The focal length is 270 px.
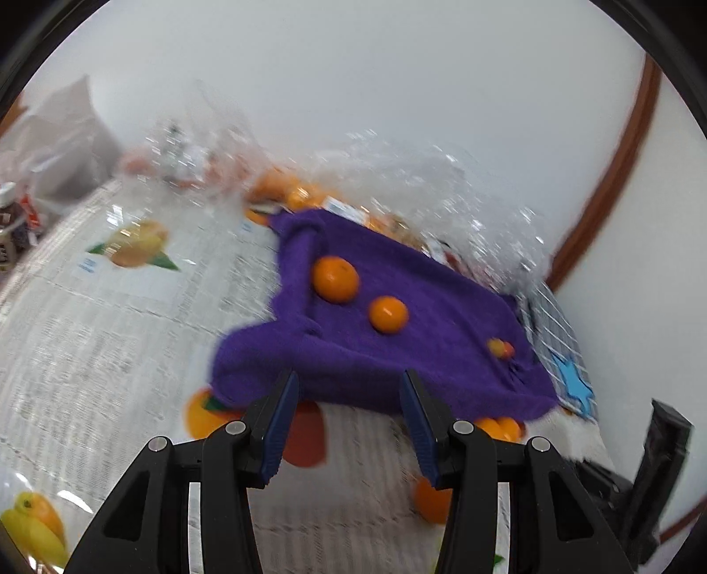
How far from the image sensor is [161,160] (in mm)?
186

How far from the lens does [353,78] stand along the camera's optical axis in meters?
0.312

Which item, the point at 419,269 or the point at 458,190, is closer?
the point at 419,269

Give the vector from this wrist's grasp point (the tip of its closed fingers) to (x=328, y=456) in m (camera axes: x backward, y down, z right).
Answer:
(-0.009, 0.052, -0.011)

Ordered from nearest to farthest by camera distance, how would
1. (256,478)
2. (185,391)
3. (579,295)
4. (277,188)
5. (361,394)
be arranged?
(256,478), (185,391), (361,394), (277,188), (579,295)

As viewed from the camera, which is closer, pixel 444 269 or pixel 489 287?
pixel 444 269

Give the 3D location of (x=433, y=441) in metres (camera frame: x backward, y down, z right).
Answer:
(-0.072, 0.041, 0.025)

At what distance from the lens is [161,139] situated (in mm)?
185

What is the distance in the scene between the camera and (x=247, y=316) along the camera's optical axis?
188 mm

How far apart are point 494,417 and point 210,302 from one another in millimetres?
263

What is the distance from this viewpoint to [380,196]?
39.1cm

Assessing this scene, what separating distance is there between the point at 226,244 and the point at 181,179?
0.089 m

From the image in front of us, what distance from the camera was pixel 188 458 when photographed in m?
0.061

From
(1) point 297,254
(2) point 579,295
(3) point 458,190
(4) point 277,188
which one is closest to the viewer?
(1) point 297,254

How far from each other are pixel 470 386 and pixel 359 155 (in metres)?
0.350

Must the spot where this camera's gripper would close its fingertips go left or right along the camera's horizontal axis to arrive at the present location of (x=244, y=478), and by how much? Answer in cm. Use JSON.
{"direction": "left", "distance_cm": 2.9}

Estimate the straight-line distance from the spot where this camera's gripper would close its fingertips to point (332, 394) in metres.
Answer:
0.040

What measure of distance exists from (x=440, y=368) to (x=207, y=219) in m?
0.275

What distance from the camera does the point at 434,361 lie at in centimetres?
24.5

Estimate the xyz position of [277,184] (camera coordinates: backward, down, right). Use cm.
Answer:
(-34.1, -16.8, -9.9)

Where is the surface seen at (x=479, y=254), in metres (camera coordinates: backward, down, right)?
(-0.434, -0.092, 0.230)

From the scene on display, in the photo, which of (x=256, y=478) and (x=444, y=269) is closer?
(x=256, y=478)

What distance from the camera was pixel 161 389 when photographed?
0.118 metres

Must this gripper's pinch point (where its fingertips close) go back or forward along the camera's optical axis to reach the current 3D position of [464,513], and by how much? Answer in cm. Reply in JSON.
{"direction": "back", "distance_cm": 8.6}

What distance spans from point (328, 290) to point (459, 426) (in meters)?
0.165

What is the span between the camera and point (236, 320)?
180 millimetres

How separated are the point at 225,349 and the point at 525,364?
0.352 metres
